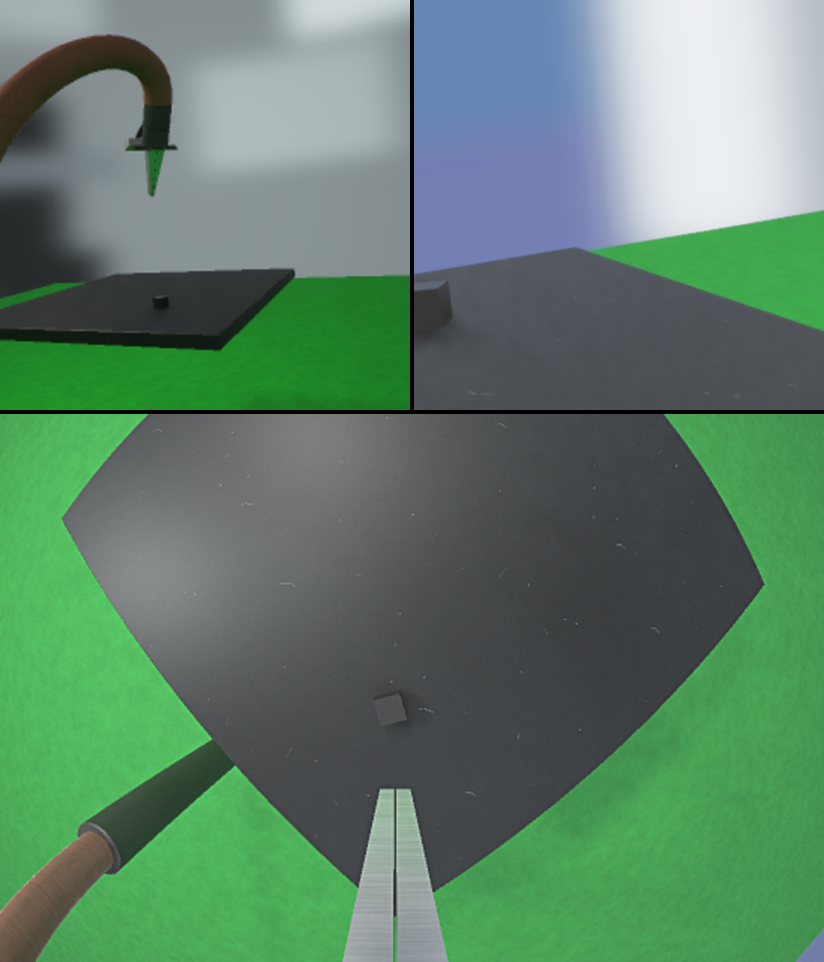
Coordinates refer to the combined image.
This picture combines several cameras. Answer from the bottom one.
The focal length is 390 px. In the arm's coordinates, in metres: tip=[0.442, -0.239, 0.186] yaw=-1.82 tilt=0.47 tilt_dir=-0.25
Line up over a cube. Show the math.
Cube: pixel (389, 708)
Where the gripper would land: (395, 690)
Error right in the picture ≈ -0.006 m
Error up in the picture ≈ -0.015 m
Picture right, in the arm's axes = (cos(yaw), sin(yaw)) = (cos(-1.82), sin(-1.82)) = (-0.247, -0.969)
Picture up, in the arm's axes = (-sin(yaw), cos(yaw)) = (0.969, -0.247)
Move = error right × picture right + error up × picture up = -0.006 × (-0.247, -0.969) + (-0.015) × (0.969, -0.247) = (-0.013, 0.010) m
Target = tip + move = (0.442, -0.239) + (-0.013, 0.010) = (0.429, -0.229) m
Length of the move = √((-0.013)² + 0.010²) = 0.016 m
Lined up to begin with (within 0.02 m)? 0.016 < 0.02, so yes
